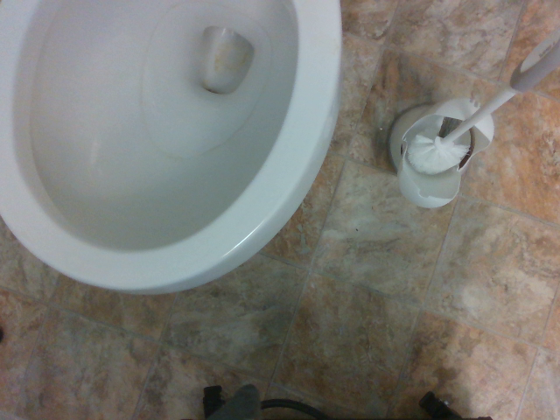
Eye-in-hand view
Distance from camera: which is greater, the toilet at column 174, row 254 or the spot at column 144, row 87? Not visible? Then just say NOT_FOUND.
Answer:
The spot at column 144, row 87.
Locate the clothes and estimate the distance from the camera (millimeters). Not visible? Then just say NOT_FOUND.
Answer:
NOT_FOUND
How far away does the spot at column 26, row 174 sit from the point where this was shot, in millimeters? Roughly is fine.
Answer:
Roughly 556 mm.
